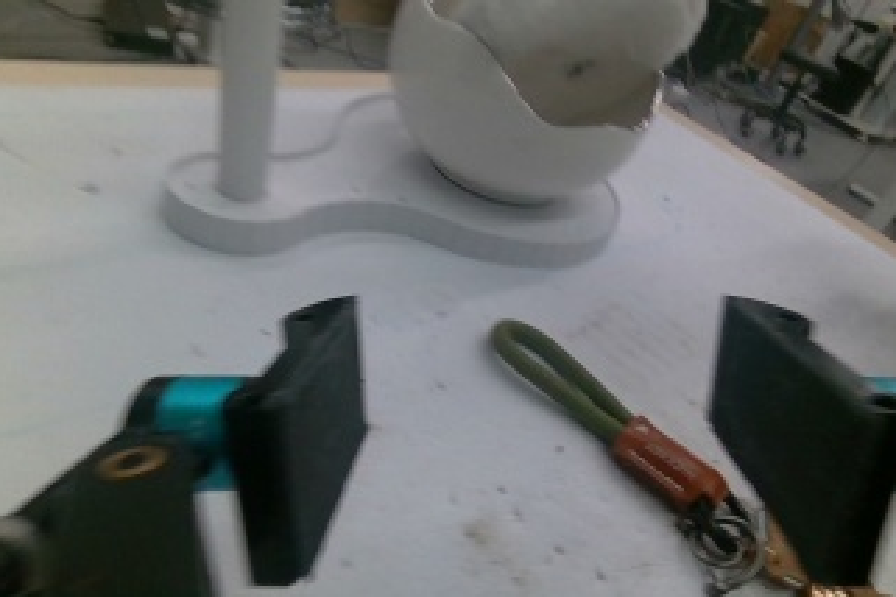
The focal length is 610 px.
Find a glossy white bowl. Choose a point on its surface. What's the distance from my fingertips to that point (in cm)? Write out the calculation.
Where the fingertips would meet: pixel (537, 375), depth ~ 11.4 cm
Glossy white bowl: pixel (523, 160), depth ~ 27.5 cm
Forward = object depth - fingertip depth = 27.5 - 11.4 = 16.1 cm
Right of the fingertips ~ 0.7 cm
Down from the fingertips ~ -8.7 cm
Total distance = sqrt(forward**2 + right**2 + down**2) = sqrt(16.1**2 + 0.7**2 + (-8.7)**2) = 18.3 cm
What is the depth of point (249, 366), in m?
0.20
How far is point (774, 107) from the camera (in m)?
3.29
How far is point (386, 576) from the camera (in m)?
0.16
